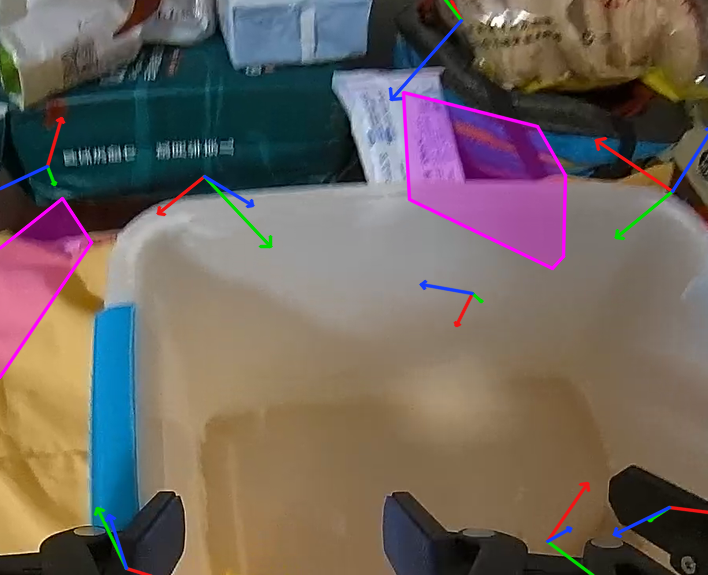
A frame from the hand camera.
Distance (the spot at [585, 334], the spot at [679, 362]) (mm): 66
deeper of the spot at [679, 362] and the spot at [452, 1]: spot at [452, 1]
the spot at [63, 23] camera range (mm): 343
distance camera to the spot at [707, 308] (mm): 252
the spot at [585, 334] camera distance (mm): 328
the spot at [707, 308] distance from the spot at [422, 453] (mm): 173
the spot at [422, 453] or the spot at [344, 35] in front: spot at [422, 453]
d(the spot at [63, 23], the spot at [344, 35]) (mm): 201
